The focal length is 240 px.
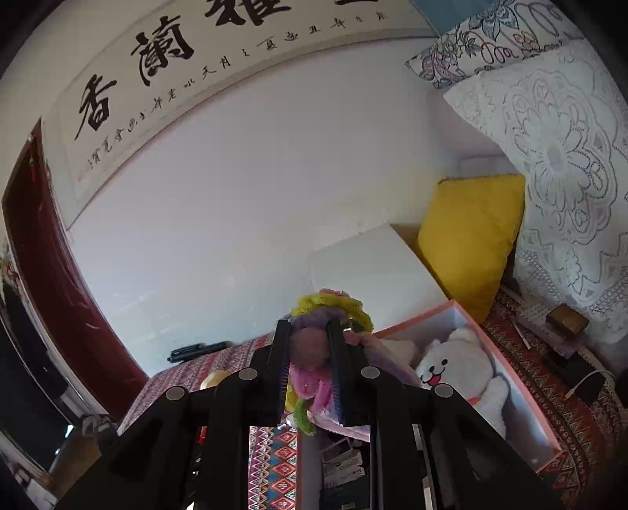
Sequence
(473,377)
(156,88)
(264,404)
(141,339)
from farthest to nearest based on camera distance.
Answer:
(141,339)
(156,88)
(473,377)
(264,404)

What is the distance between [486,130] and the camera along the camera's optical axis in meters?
0.399

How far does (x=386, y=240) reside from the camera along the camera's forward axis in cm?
75.0

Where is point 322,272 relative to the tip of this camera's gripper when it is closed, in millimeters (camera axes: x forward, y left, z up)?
(614, -41, 20)

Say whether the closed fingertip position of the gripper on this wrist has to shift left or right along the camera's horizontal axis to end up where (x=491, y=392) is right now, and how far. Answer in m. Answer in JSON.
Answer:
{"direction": "right", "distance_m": 0.255}

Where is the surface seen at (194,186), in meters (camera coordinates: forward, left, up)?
(0.731, 0.392, 0.276)

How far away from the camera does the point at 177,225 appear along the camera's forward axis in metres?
0.769

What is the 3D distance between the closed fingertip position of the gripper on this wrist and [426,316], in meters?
0.349

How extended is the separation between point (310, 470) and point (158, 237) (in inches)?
34.20

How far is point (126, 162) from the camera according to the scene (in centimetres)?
68.0

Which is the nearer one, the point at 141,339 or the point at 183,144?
the point at 183,144

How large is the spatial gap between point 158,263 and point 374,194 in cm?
83.4

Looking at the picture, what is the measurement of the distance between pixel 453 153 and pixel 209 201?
0.896m

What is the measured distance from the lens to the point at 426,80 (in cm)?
56.9

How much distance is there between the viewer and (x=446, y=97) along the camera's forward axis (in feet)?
1.566

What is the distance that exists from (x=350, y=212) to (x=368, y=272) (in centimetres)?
22.5

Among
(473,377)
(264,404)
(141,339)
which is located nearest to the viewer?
(264,404)

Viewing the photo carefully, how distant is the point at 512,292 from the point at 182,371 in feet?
3.789

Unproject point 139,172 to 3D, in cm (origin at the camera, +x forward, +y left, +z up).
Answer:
(69.8, 64.3, 35.8)

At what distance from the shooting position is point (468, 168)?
2.122 ft

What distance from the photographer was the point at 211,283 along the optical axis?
0.837m

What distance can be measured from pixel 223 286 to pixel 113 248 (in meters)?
0.544

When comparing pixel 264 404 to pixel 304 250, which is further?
pixel 304 250

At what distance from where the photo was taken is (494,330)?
427 millimetres

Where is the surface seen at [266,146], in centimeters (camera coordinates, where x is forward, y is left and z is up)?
(70.2, 13.7, 38.7)

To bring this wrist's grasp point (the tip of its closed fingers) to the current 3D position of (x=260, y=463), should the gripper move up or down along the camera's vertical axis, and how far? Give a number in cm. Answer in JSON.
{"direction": "down", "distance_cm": 35.6}
